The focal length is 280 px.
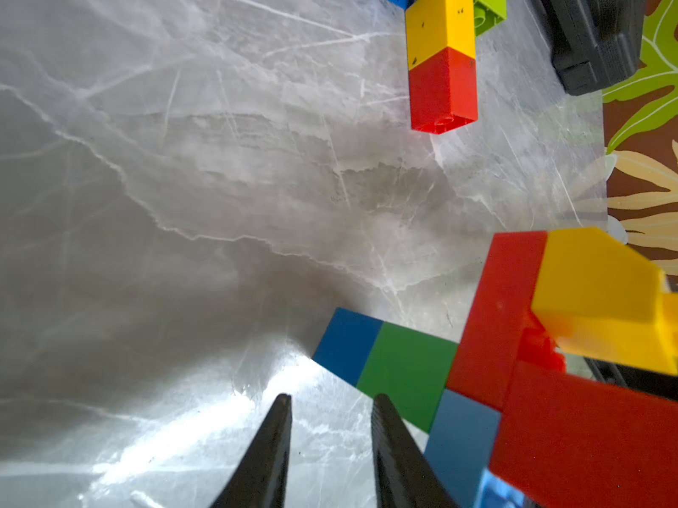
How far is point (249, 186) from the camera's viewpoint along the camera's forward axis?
0.137 meters

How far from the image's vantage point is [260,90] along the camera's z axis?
0.140 metres

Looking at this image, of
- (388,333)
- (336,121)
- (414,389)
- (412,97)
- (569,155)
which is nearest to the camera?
(414,389)

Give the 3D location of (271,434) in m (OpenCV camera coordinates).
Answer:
(-0.018, 0.044, 0.075)

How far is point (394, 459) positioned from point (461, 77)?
0.667ft

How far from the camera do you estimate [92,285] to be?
0.103 m

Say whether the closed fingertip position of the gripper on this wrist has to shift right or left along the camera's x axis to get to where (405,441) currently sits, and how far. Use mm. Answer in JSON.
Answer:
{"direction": "right", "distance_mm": 20}

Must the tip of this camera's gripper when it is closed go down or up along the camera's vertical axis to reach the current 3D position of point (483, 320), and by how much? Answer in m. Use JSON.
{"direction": "up", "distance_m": 0.028}

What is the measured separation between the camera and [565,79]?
358 mm

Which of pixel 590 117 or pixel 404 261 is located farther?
pixel 590 117

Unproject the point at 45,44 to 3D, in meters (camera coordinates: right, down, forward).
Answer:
(-0.101, -0.068, 0.095)

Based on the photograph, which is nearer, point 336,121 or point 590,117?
point 336,121

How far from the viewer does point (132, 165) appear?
0.109m

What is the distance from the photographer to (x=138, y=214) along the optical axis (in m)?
0.111

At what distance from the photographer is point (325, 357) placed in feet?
0.506

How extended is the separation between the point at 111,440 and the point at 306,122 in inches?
6.25

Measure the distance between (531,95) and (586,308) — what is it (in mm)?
326

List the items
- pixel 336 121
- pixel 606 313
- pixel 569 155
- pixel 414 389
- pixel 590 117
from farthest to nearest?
pixel 590 117
pixel 569 155
pixel 336 121
pixel 414 389
pixel 606 313

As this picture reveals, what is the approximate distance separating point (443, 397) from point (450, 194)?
170mm

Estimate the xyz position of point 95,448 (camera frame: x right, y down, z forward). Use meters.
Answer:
(-0.091, 0.068, 0.105)

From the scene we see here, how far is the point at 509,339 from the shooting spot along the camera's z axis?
9.7 cm

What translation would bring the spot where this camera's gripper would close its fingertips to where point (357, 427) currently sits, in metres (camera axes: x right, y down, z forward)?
(0.014, 0.052, 0.084)

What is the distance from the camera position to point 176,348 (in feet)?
0.393

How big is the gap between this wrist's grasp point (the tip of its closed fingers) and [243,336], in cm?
6.1

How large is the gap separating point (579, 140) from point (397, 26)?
0.372 metres

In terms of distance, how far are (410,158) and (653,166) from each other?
0.555 metres

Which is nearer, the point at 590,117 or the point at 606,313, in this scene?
the point at 606,313
